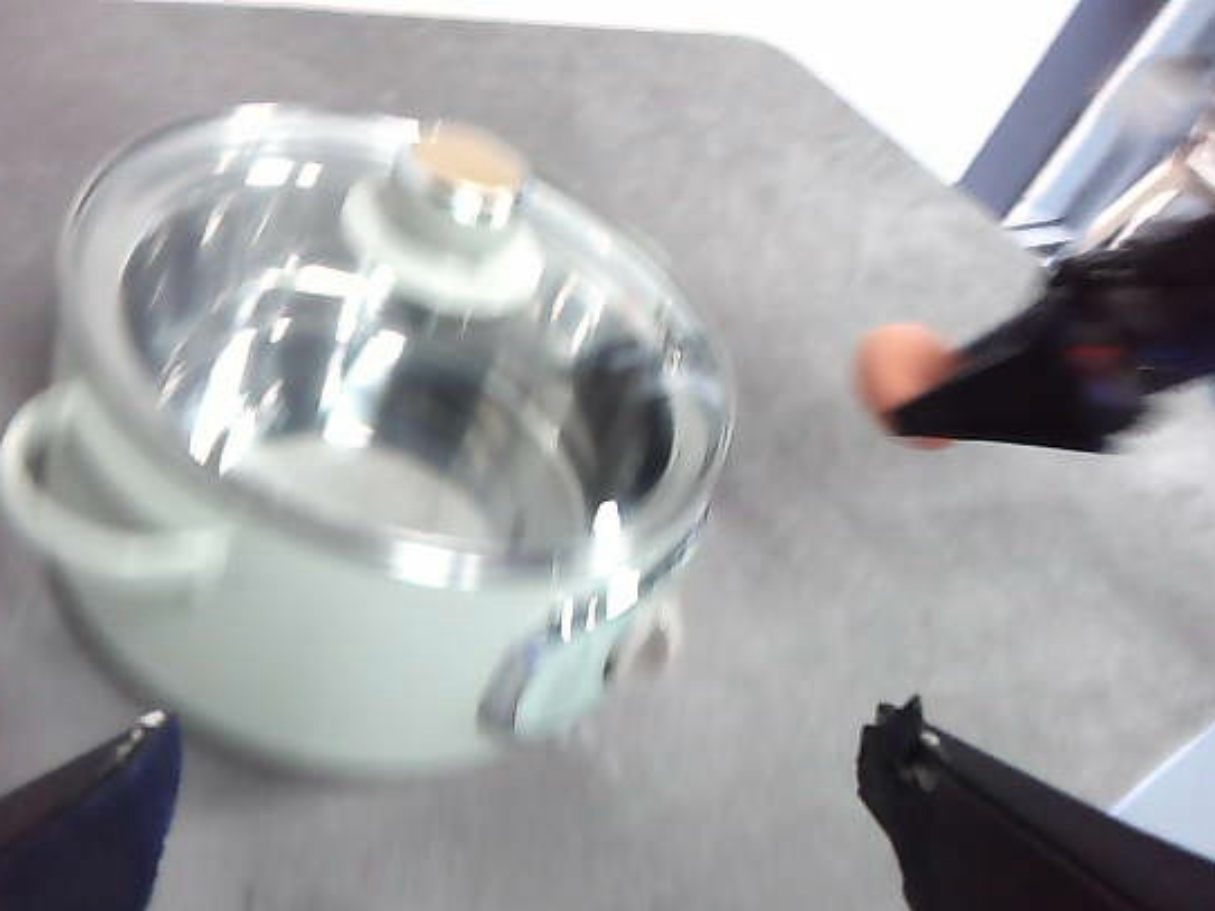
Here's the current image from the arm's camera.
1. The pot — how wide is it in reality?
Around 21.9 cm.
